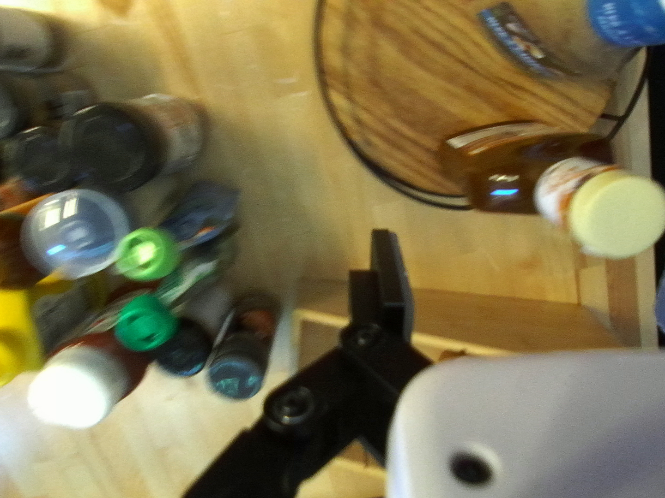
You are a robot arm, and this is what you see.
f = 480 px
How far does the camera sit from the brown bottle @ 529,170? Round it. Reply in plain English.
I'd estimate 10 inches.
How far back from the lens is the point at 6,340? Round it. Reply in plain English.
Depth: 13 inches.
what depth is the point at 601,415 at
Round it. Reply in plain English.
That's 3 inches.
